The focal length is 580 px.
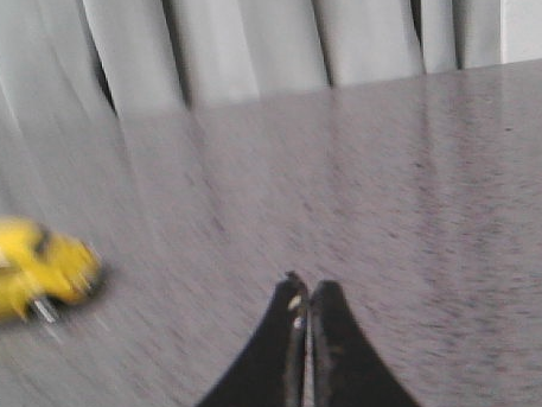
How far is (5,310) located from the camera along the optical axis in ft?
1.099

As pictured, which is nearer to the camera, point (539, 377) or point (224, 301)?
point (539, 377)

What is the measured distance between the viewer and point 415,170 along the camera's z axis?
1.346 feet

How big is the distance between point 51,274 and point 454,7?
488mm

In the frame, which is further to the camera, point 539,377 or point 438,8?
point 438,8

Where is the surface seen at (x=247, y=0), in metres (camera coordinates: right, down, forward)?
(-0.025, -0.213, 0.601)

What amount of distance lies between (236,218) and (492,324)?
0.188m

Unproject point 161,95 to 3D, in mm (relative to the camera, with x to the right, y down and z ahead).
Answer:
(-123, -123, 661)

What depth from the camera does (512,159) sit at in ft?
1.308

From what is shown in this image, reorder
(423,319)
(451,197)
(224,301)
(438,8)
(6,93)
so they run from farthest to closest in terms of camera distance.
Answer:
(6,93), (438,8), (451,197), (224,301), (423,319)

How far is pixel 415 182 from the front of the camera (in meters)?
0.392

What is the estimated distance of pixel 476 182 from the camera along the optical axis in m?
0.377

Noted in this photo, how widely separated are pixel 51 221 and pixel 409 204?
0.860 ft

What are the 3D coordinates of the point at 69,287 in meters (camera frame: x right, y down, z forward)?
(-0.109, 0.045, 0.330)

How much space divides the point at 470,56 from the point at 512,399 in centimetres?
49.0

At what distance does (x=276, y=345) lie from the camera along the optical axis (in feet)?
0.288

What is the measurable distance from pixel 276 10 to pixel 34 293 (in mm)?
399

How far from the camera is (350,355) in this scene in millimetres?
85

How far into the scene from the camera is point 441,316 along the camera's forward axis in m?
0.265

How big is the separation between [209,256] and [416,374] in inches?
6.08

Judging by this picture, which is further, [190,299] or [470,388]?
[190,299]

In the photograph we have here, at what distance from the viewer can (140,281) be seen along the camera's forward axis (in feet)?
1.128

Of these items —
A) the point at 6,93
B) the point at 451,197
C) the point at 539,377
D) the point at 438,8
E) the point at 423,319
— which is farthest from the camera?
the point at 6,93
